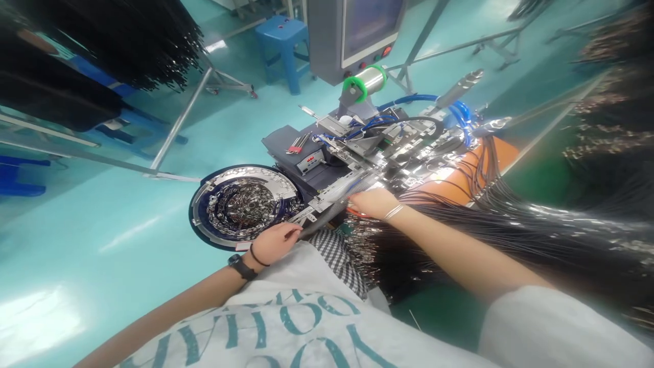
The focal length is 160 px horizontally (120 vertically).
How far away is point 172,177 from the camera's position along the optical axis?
111.0 centimetres

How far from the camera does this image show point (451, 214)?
42.0cm

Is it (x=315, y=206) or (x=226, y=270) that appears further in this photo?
(x=315, y=206)

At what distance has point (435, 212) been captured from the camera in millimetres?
425

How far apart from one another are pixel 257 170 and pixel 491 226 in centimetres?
61.7

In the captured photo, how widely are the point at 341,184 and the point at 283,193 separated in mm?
167

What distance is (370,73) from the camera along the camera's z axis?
12.75 inches

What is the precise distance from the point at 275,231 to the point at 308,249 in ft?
0.403

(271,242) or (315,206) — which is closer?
(271,242)

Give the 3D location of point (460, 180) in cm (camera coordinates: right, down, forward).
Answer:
(41.3, -1.1, 47.4)

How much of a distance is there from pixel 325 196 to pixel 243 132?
54.37 inches

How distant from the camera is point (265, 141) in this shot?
568 millimetres

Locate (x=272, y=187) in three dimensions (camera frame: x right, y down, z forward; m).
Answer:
(-0.127, 0.015, 0.428)

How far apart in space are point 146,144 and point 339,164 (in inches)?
67.64

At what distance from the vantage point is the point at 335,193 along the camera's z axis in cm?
45.2

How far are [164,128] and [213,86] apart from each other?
2.119 feet

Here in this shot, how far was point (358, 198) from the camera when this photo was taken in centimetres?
33.7

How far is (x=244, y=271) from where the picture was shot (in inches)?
10.94

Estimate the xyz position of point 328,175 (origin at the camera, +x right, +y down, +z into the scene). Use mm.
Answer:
(29, -39, 613)

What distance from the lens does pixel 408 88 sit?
1329mm
